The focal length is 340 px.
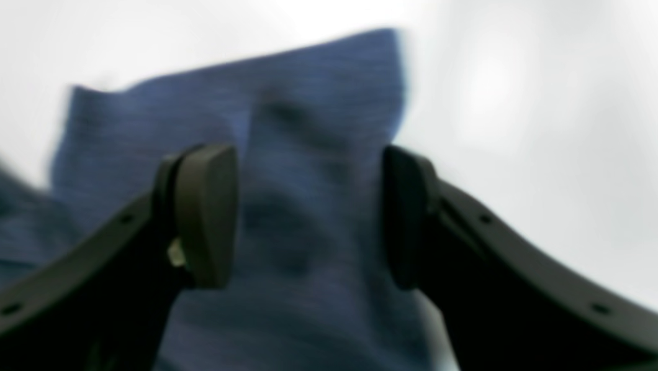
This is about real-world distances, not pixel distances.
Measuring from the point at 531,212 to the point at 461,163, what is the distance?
0.024 m

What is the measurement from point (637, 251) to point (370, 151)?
3.14 inches

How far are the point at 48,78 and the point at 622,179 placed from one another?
0.237 metres

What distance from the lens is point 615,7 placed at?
104mm

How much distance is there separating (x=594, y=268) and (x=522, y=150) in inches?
1.53

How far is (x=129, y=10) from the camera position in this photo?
0.149 m

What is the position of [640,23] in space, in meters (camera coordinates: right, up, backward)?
(0.089, 0.046, -0.102)

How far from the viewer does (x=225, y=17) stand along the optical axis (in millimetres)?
136

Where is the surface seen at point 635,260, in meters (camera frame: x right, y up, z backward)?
(0.086, -0.021, -0.100)

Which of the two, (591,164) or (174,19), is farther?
(174,19)

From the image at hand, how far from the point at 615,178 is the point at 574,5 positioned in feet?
0.173

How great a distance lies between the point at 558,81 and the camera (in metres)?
0.107

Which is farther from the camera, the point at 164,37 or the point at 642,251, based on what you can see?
the point at 164,37

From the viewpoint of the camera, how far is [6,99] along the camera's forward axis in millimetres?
168

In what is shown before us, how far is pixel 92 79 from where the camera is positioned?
0.498 ft

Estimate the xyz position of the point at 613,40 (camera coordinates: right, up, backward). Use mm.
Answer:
(83, 42, -104)

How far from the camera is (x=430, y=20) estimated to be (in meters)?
0.117

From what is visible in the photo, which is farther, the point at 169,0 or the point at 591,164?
the point at 169,0

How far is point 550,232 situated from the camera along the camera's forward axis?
0.105 metres

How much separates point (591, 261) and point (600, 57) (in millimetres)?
59

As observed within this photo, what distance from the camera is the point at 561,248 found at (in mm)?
104
